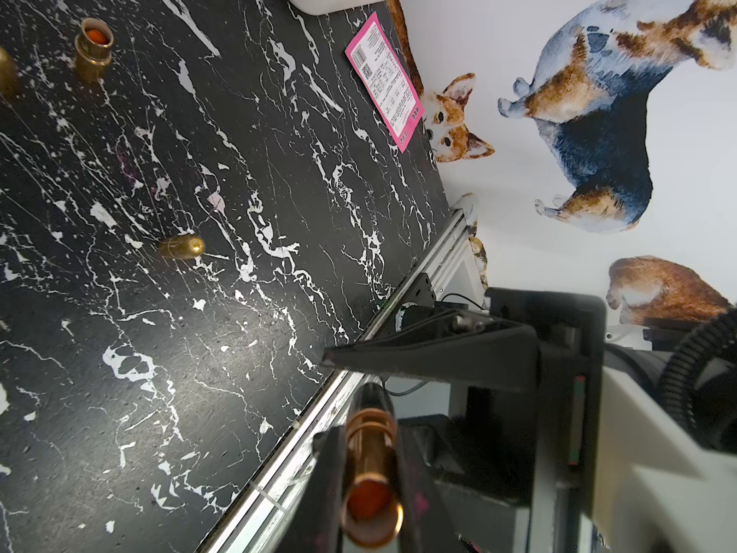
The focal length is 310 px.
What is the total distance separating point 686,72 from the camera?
386mm

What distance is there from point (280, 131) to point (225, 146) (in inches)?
2.83

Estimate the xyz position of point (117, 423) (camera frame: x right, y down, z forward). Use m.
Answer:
(-0.211, 0.116, 0.268)

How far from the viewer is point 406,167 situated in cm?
54.5

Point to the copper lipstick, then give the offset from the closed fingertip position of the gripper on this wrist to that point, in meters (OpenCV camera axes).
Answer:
(370, 483), offset (-0.002, -0.003, -0.022)

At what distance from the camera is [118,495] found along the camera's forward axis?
0.885 feet

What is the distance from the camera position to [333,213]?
0.428 meters

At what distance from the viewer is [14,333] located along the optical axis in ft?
0.739

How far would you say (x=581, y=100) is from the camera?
46.5 cm

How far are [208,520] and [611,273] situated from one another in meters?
0.721

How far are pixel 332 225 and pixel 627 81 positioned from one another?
46.1 cm

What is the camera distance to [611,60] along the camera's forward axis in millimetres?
421

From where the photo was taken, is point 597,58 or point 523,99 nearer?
point 597,58

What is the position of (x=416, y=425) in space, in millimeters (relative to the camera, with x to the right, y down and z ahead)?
(24, 69, 154)

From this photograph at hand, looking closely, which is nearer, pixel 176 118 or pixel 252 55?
pixel 176 118

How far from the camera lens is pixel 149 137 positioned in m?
0.277

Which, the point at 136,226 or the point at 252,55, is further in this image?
the point at 252,55

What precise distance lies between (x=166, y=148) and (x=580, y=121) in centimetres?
57.3
